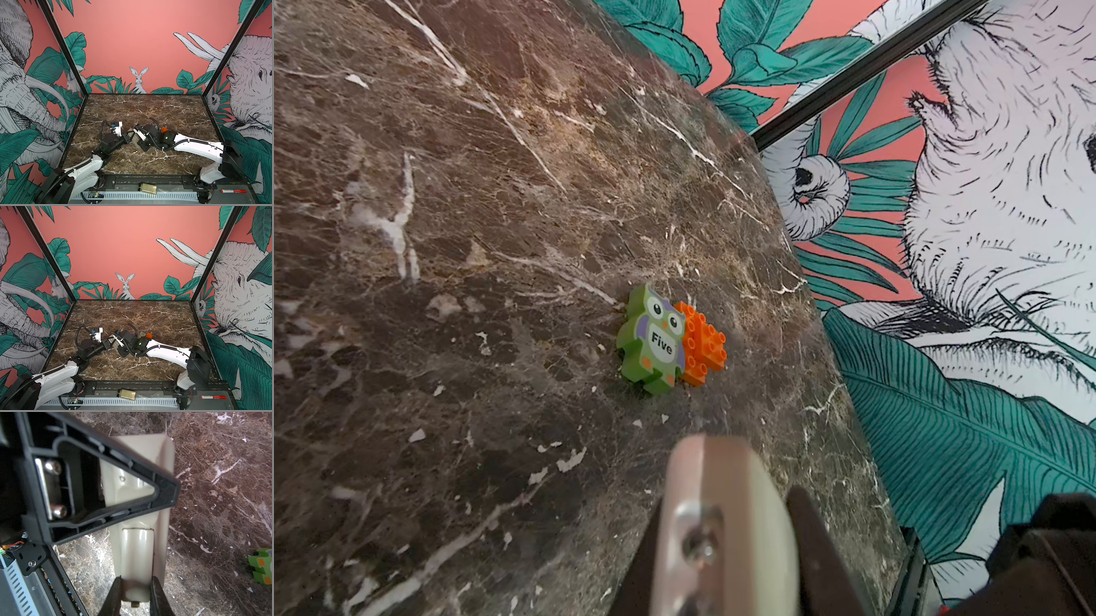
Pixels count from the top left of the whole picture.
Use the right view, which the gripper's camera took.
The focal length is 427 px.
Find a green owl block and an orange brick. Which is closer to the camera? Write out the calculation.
Green owl block: at (655, 341), depth ≈ 31.2 cm
Orange brick: at (705, 342), depth ≈ 36.8 cm
Depths: 31.2 < 36.8
Closer: green owl block
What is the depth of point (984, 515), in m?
0.65
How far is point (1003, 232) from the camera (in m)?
0.68
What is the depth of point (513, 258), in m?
0.26
